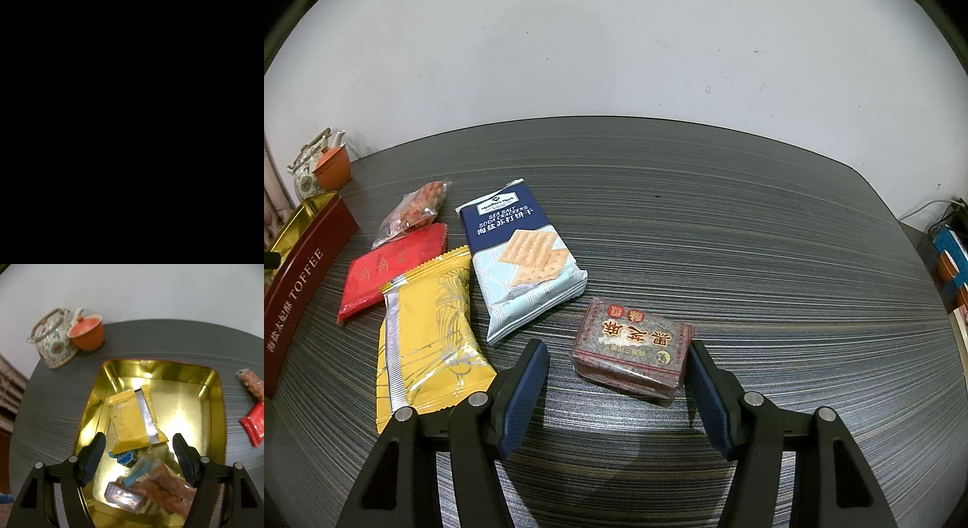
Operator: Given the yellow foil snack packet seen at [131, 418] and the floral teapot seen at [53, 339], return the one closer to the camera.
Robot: The yellow foil snack packet is in front.
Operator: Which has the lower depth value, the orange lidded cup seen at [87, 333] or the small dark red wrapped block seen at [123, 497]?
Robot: Should be the small dark red wrapped block.
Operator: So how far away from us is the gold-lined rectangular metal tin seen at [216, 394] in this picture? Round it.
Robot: It's about 15 cm away.
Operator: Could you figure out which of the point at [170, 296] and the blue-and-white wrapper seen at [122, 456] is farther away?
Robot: Farther: the point at [170, 296]
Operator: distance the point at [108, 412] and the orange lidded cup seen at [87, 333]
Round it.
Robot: roughly 16 cm
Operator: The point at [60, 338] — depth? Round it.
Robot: About 23 cm.
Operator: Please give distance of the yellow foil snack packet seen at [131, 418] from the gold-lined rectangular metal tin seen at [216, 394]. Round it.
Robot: Looks like 12 cm.
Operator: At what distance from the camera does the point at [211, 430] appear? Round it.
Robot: Its depth is about 15 cm.
